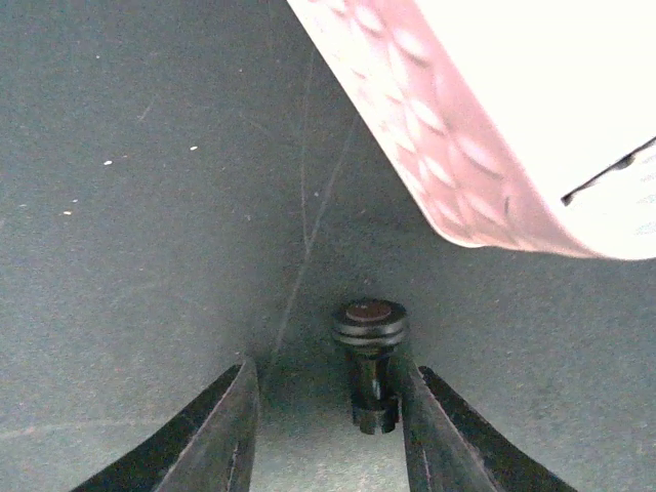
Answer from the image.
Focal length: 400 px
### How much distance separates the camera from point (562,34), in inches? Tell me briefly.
Roughly 3.8 inches from the viewpoint.

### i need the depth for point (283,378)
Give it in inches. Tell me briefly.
3.9 inches or so.

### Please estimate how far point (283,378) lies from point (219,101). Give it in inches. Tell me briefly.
Looks like 2.7 inches.

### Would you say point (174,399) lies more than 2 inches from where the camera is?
Yes.

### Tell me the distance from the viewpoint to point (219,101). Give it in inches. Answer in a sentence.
It's roughly 3.8 inches from the lens.

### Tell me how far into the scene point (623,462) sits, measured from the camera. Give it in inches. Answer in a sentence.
That's 4.1 inches.

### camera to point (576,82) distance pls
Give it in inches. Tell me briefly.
3.8 inches from the camera.

